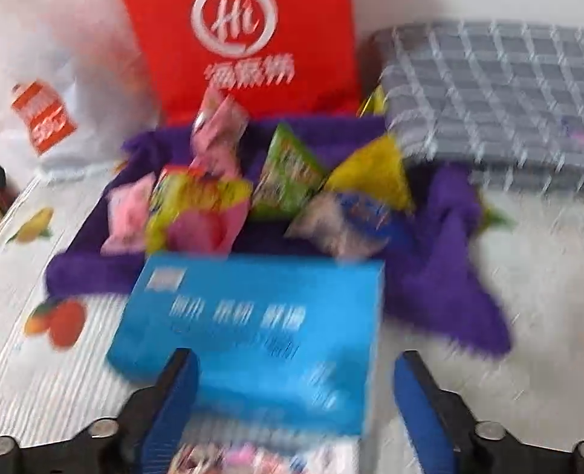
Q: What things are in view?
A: Blue box, small colorful packets, purple cloth, red bag, clear plastic bag, grey patterned item, gripper jaws.
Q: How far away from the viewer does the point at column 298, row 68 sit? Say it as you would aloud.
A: Thirty-five centimetres
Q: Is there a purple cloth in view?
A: Yes, under the small packets.
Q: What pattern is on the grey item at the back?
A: A grid of lighter lines.
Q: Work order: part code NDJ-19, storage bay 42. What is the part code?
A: The part code is NDJ-19.
